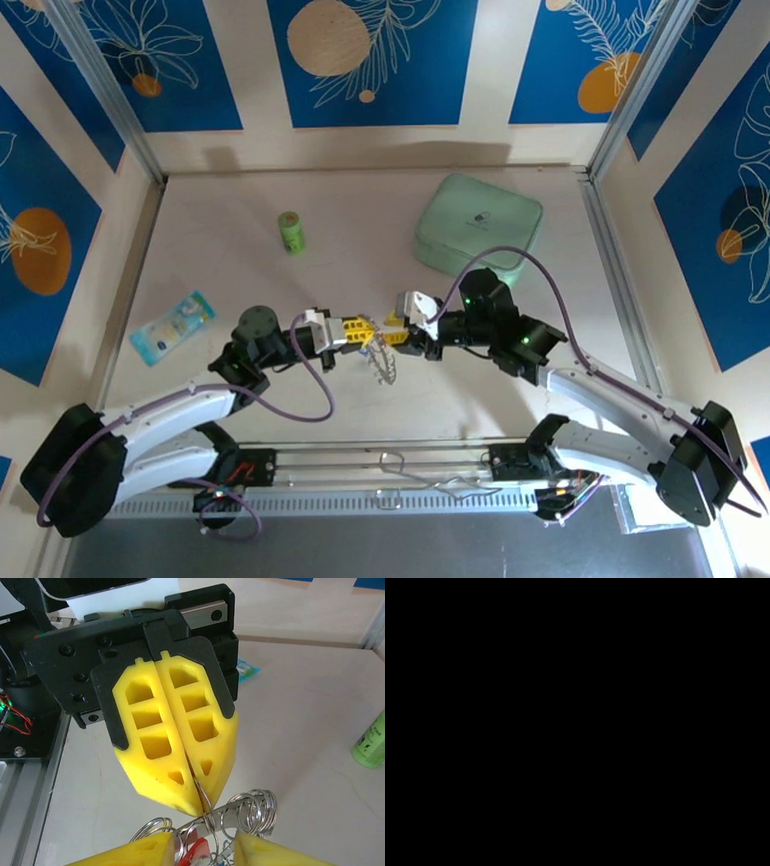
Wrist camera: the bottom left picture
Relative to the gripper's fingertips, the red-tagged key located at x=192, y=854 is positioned 0.5 centimeters left, 1.0 centimeters down and 0.5 centimeters forward.
